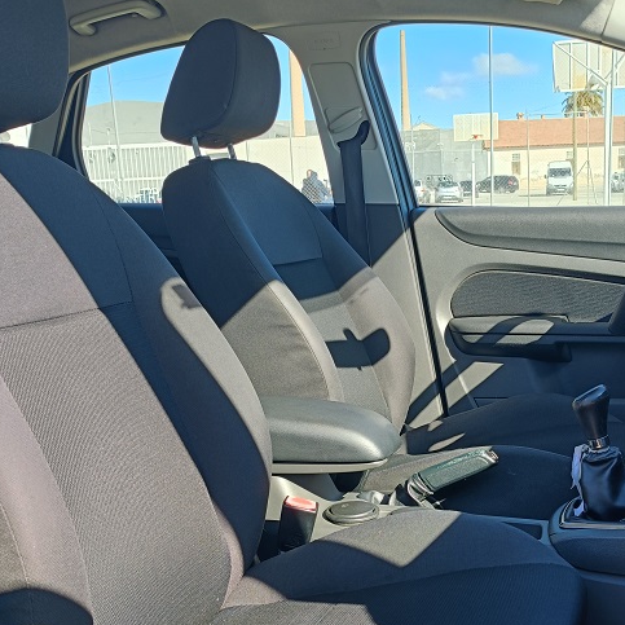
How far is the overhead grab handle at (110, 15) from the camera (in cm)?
175.4
